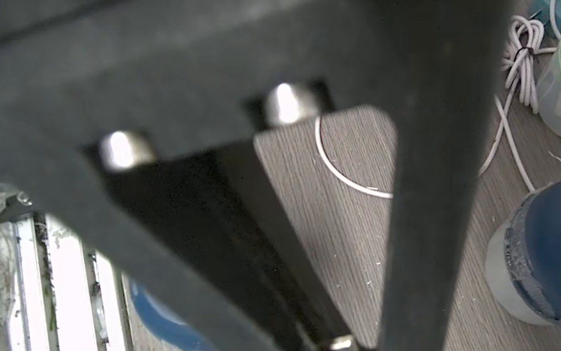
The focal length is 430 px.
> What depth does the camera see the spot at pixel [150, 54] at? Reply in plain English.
In camera coordinates, the spot at pixel [150, 54] has a depth of 49 mm.
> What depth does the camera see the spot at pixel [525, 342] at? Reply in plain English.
In camera coordinates, the spot at pixel [525, 342] has a depth of 298 mm.
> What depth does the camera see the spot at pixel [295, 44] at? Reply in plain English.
In camera coordinates, the spot at pixel [295, 44] has a depth of 44 mm.
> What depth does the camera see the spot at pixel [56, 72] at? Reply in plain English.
In camera coordinates, the spot at pixel [56, 72] has a depth of 54 mm.
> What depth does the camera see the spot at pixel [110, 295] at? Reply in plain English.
In camera coordinates, the spot at pixel [110, 295] has a depth of 362 mm.
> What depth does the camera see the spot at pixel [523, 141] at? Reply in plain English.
In camera coordinates, the spot at pixel [523, 141] has a depth of 354 mm.
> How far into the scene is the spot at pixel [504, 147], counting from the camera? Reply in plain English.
The camera is separated from the spot at pixel [504, 147] by 354 mm.
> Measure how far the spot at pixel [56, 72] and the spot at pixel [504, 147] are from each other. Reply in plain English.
The real-world distance between the spot at pixel [56, 72] and the spot at pixel [504, 147] is approximately 373 mm.
